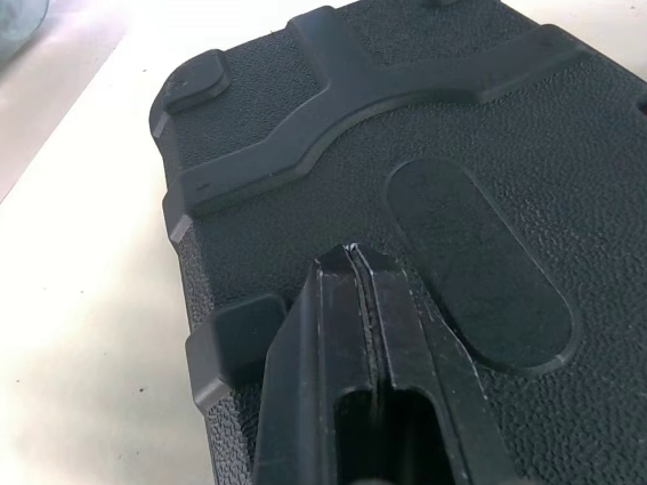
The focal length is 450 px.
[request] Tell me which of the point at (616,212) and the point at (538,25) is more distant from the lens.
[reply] I'd go with the point at (538,25).
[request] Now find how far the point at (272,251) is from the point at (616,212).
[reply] approx 8.1cm
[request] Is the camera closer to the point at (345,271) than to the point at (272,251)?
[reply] yes
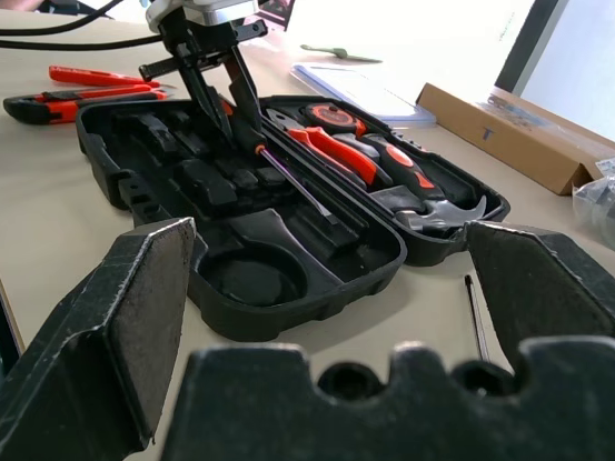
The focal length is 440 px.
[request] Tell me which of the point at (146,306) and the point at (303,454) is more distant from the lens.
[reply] I'd go with the point at (146,306).
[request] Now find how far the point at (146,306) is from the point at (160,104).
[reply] approx 31.9cm
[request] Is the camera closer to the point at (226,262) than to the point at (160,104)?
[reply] yes
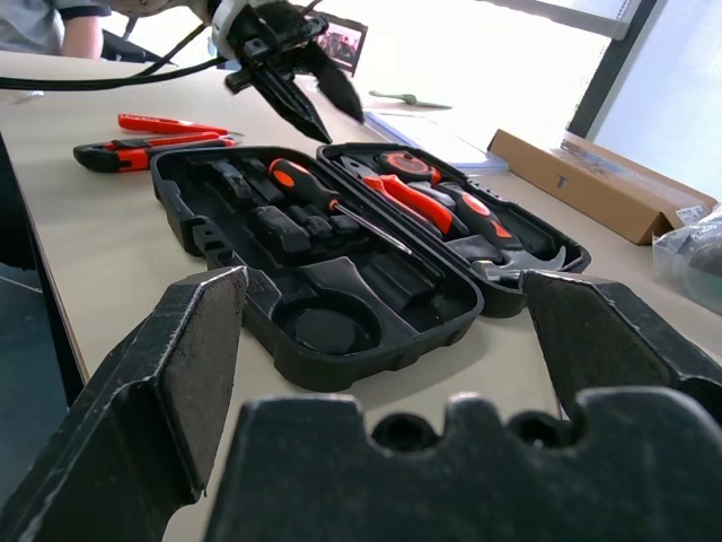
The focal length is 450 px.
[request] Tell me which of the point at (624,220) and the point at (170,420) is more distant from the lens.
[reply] I'd go with the point at (624,220).
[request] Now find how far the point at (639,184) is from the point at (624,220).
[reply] approx 8.4cm
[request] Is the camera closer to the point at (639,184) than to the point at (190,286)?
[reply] no
